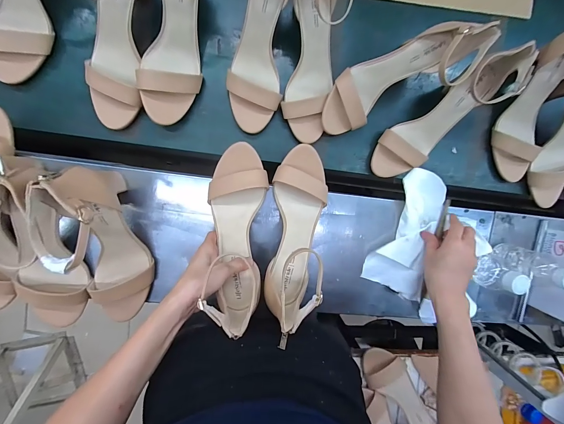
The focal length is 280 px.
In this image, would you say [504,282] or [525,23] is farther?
[525,23]

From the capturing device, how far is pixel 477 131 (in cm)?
57.0

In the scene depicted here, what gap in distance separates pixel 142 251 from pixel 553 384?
2.508ft

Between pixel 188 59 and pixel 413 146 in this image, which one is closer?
pixel 188 59

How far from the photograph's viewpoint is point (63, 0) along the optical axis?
0.483m

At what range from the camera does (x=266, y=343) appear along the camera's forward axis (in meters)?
0.349

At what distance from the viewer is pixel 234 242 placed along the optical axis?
1.464 ft

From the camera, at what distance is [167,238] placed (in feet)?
1.617

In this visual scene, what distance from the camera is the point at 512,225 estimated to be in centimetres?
55.1

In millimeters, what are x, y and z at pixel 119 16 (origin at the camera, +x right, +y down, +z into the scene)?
(-251, -305, 433)

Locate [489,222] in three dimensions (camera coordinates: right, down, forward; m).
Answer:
(0.420, 0.021, 0.543)

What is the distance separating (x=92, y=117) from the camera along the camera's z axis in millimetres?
483

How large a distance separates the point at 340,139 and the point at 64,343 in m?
1.476

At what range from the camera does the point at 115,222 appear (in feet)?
1.383

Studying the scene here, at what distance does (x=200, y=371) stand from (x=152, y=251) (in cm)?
23.9

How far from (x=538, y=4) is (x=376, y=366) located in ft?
2.772

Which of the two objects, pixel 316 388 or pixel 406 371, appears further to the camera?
pixel 406 371

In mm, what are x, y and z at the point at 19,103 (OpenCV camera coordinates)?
(-441, -183, 482)

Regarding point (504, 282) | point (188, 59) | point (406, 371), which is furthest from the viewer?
point (406, 371)

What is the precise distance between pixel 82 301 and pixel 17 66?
1.289 feet

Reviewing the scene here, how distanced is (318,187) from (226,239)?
0.176 meters

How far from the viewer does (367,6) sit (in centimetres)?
57.2

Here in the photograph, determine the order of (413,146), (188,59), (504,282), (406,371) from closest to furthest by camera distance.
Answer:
(504,282)
(188,59)
(413,146)
(406,371)
